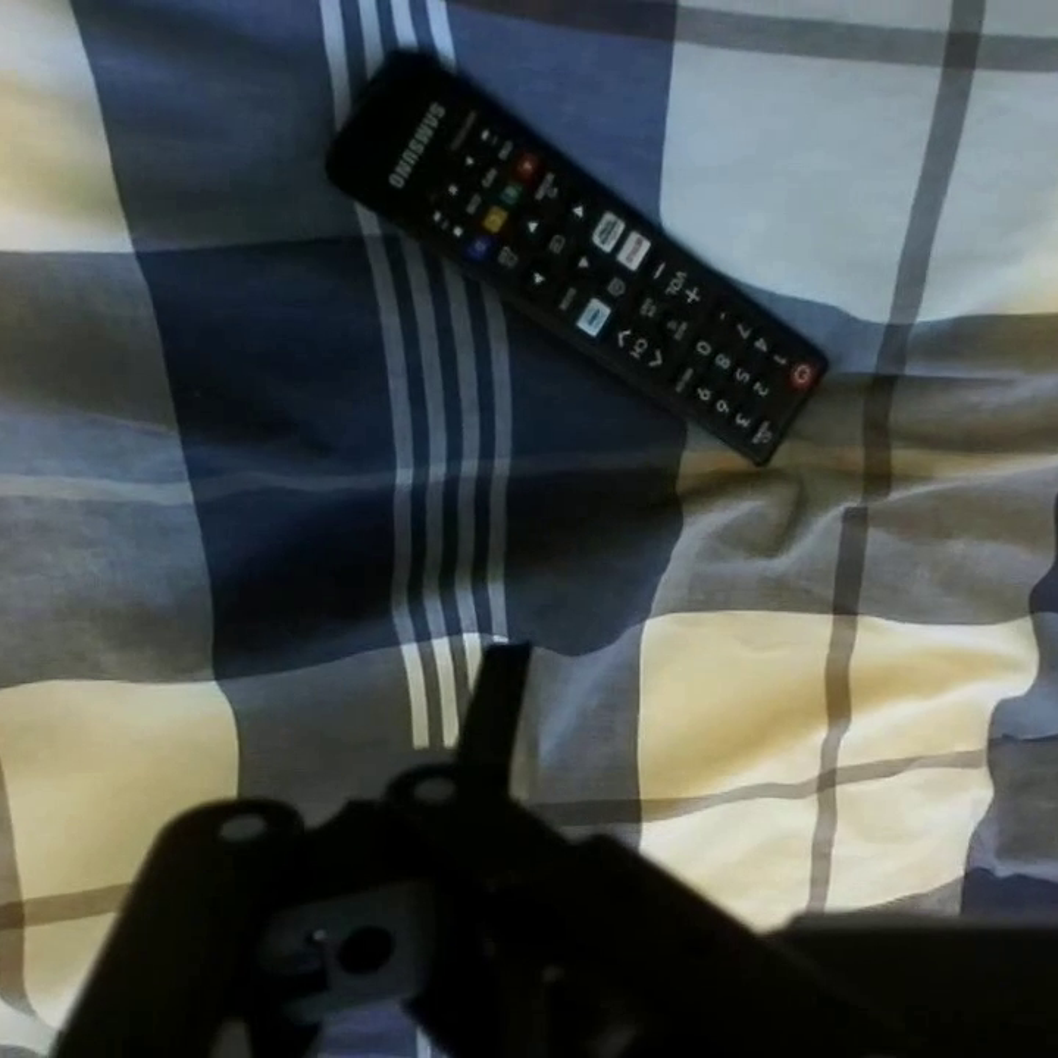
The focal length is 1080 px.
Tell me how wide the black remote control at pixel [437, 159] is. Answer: 4.2 cm
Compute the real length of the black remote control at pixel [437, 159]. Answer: 15.7 cm
